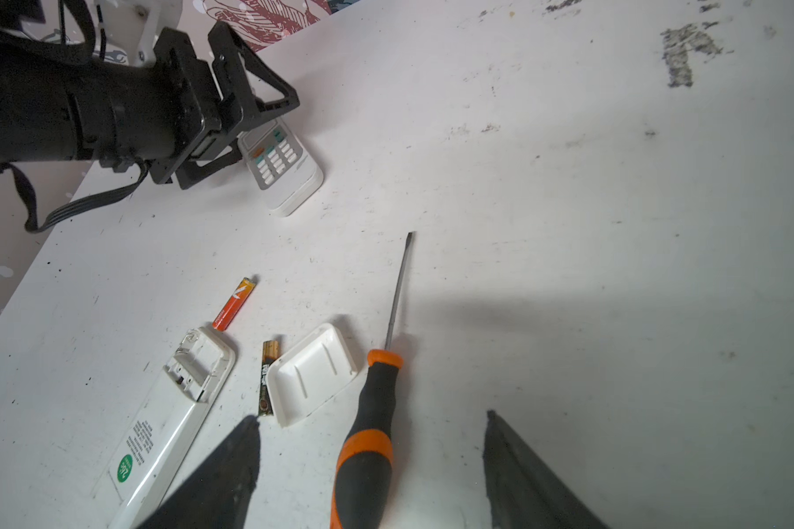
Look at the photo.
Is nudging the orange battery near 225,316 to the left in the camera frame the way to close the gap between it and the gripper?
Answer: no
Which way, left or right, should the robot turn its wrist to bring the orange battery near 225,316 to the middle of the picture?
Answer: left
